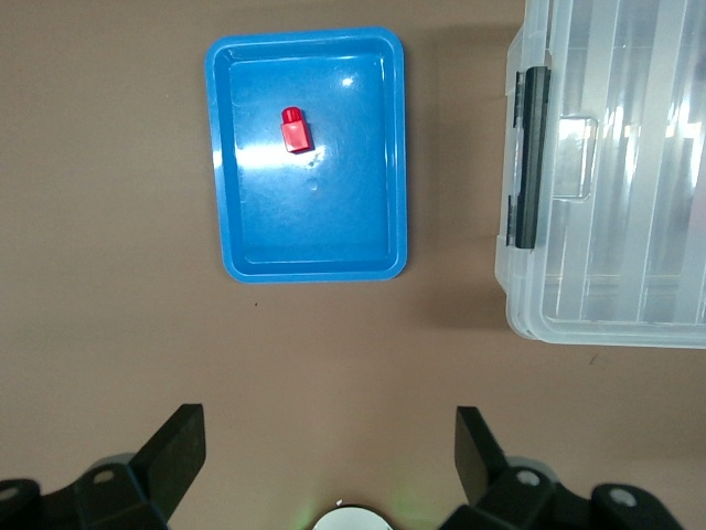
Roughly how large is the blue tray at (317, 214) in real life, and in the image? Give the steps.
Real size ≈ 33.2 cm
Opposite edges: (302, 32), (315, 280)
Size in the image = sqrt((315 - 302)^2 + (280 - 32)^2) = 248 px
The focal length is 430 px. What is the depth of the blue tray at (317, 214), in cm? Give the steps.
Distance from the camera = focal length * real size / size in the image = 430 * 33.2 / 248 = 57.6 cm
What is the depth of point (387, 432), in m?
0.69
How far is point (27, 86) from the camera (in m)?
0.61
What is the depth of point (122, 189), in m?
0.63
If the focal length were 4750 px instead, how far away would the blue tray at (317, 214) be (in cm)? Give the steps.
Distance from the camera = focal length * real size / size in the image = 4750 * 33.2 / 248 = 635.9 cm
